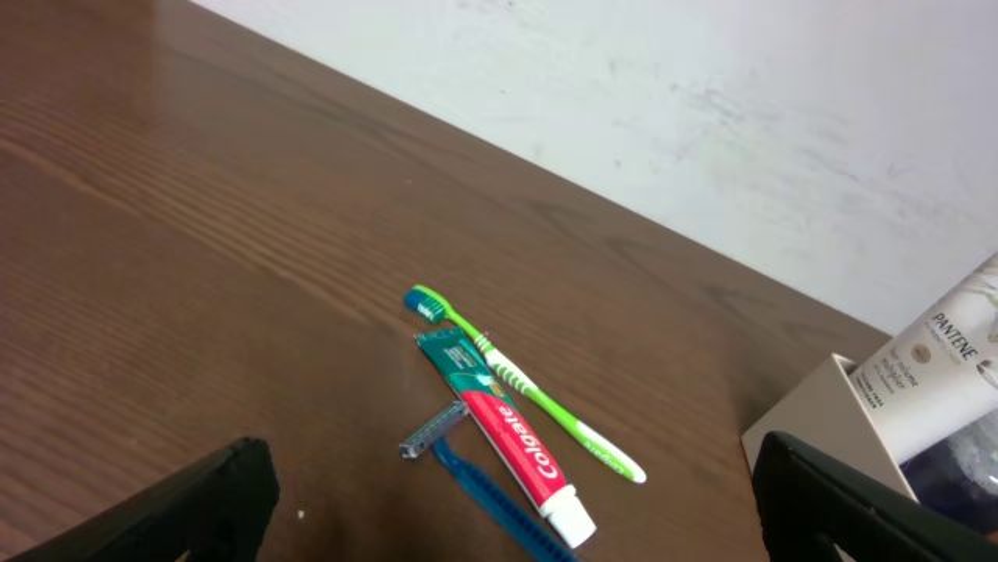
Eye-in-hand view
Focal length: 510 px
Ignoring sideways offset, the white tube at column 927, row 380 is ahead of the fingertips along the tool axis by 0.14 m.
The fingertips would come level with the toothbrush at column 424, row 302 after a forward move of 0.22 m.
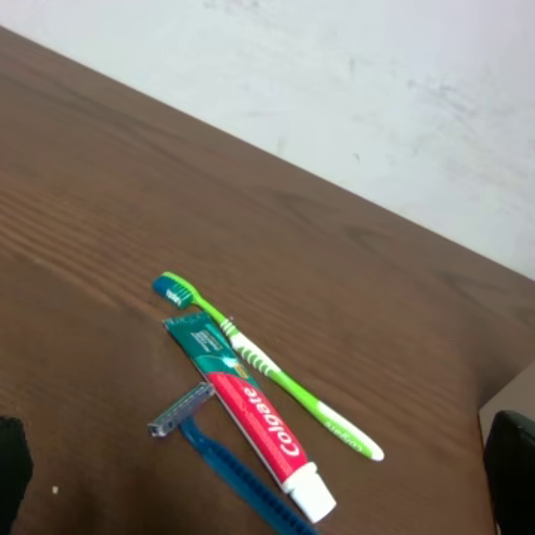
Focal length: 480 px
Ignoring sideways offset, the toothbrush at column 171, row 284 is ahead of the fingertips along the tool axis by 0.22 m.
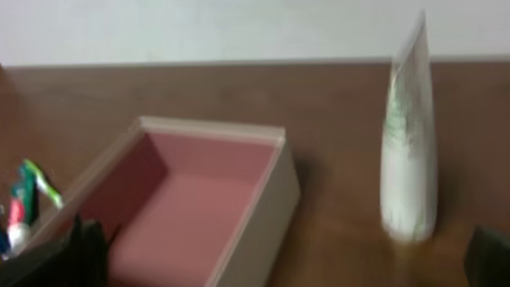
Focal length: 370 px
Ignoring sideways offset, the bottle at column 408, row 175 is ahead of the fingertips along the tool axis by 0.16 m.
